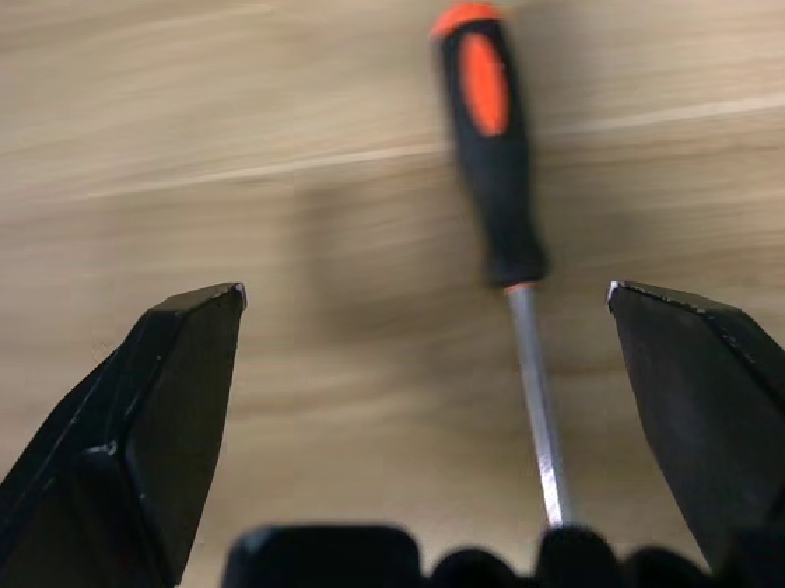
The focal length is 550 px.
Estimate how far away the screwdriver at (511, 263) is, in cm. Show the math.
Real size ≈ 1.7 cm
Endpoints: (484, 269), (546, 256)
Size in pixels = √((546 − 484)² + (269 − 256)²) = 63 px
Distance from the camera = focal length × real size / size in pixels = 550 × 1.7 / 63 = 14.8 cm
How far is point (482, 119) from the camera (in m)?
0.156
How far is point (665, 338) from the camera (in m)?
0.086
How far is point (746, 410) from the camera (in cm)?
6.8
